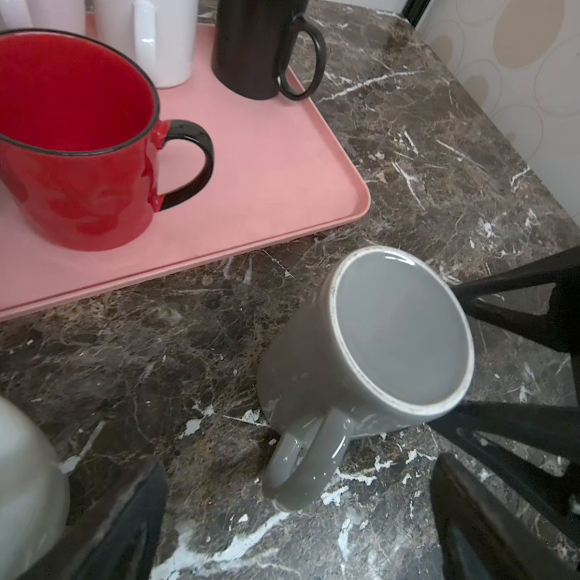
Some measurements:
> After rotating the image 180 degrees, would the grey mug at 340,361 be shown higher than the red mug at 56,101?
yes
> Suppose you tipped the photo onto its side so its top edge faced right. Which of the red mug at 56,101 or the handle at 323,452 would sit nearer the left edge?
the handle
> If this photo were mirrored left-to-right, would the red mug at 56,101 then appear to the left of the handle?
no
> If the handle were pushed sideways until it fit snugly against the red mug at 56,101, which way would it travel in the photo, right or left?
left
